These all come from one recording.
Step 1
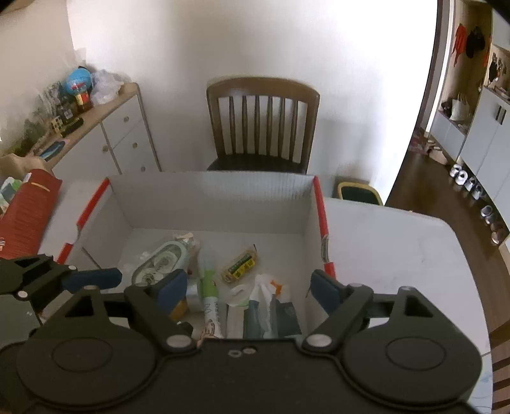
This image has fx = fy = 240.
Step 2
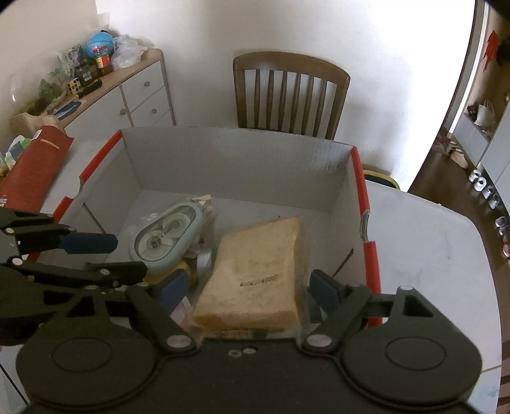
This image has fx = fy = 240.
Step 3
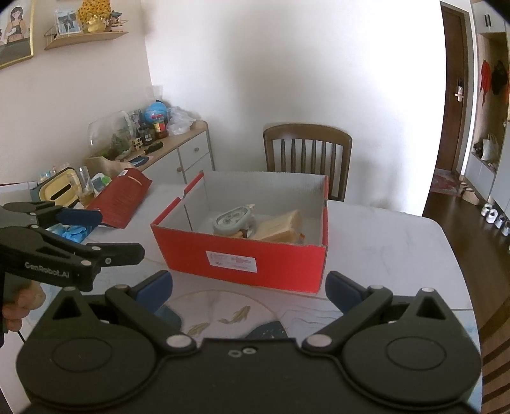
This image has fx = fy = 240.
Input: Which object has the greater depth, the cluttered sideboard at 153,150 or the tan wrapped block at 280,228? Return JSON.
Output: {"value": "cluttered sideboard"}
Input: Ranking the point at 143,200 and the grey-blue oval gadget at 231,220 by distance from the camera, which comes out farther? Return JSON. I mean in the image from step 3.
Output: {"value": "point at 143,200"}
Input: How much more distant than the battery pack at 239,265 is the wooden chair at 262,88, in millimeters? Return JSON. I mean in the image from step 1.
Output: {"value_mm": 550}
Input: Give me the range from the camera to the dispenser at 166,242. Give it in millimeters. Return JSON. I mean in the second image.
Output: {"value_mm": 200}
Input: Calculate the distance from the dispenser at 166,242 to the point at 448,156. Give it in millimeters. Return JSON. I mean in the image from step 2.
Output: {"value_mm": 2615}
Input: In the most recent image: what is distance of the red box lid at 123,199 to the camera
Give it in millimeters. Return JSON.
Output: {"value_mm": 614}
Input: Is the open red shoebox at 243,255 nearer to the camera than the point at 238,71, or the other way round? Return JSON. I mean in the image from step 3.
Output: {"value": "open red shoebox at 243,255"}
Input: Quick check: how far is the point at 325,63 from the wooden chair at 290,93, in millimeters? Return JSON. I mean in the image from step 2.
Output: {"value_mm": 204}
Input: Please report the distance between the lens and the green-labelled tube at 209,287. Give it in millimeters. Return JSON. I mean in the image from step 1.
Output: {"value_mm": 261}
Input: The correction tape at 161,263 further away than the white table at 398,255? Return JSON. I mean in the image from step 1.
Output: {"value": false}
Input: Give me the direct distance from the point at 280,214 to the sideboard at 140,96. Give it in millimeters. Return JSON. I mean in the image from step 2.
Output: {"value_mm": 823}
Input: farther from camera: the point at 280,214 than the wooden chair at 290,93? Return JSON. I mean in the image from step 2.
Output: {"value": false}
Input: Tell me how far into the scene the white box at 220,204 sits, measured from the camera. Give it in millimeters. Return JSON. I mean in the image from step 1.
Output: {"value_mm": 302}
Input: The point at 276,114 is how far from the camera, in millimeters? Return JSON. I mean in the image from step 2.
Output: {"value_mm": 952}
